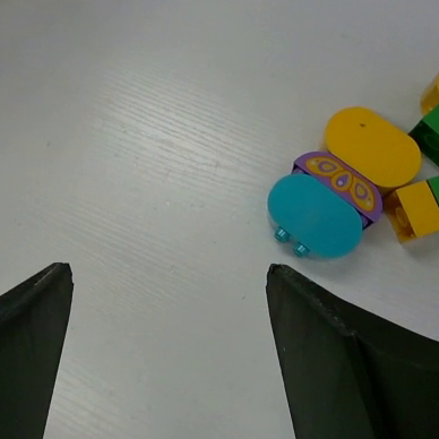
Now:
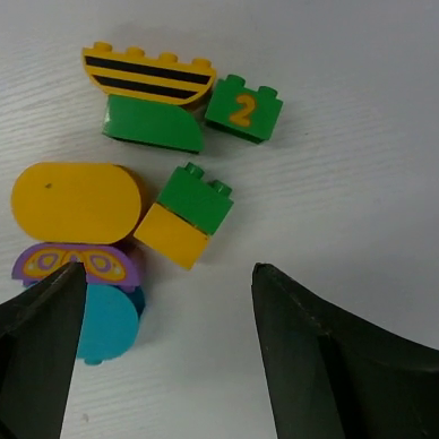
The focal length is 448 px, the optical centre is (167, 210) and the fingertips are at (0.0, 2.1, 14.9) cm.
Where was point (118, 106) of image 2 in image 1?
out of view
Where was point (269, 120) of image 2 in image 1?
out of view
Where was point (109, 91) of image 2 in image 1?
out of view
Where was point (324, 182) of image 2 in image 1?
out of view
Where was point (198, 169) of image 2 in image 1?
out of view
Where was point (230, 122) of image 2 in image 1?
out of view
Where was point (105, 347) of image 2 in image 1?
[321, 245]
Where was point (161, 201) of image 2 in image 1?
[429, 182]
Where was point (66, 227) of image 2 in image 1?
[354, 156]
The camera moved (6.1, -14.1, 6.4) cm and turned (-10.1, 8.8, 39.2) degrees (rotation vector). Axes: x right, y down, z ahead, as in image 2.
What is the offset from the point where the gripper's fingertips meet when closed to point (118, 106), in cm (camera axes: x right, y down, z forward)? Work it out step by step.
Match in image 1: out of view, so can't triangulate
Depth by eye ≈ 20.5 cm
Right of the camera = (x − centre x) × depth / focal length = (118 − 167) × 20.5 / 448 = -2.2 cm
Down from the camera = (y − centre y) × depth / focal length = (106 − 210) × 20.5 / 448 = -4.8 cm
Offset = (right, down, depth) − fingertips = (-2.2, -4.8, 20.5) − (0.0, 2.1, 14.9) = (-2.2, -6.9, 5.6) cm
If I closed now, would that point be between the fingertips? no
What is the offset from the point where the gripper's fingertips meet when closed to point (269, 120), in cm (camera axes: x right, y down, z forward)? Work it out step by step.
Match in image 1: out of view, so can't triangulate
Depth by eye ≈ 20.1 cm
Right of the camera = (x − centre x) × depth / focal length = (269 − 167) × 20.1 / 448 = 4.6 cm
Down from the camera = (y − centre y) × depth / focal length = (120 − 210) × 20.1 / 448 = -4.0 cm
Offset = (right, down, depth) − fingertips = (4.6, -4.0, 20.1) − (0.0, 2.1, 14.9) = (4.6, -6.1, 5.2) cm
If I closed now, would that point be between the fingertips? no
